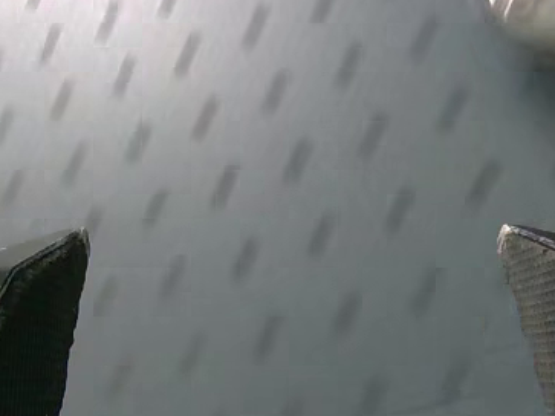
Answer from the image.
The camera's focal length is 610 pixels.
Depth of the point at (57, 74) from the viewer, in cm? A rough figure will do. 22
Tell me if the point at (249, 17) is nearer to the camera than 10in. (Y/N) Y
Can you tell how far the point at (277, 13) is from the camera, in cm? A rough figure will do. 20
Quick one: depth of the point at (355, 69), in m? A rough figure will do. 0.19
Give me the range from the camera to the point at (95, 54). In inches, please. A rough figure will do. 8
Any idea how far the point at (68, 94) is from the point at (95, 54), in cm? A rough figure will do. 2
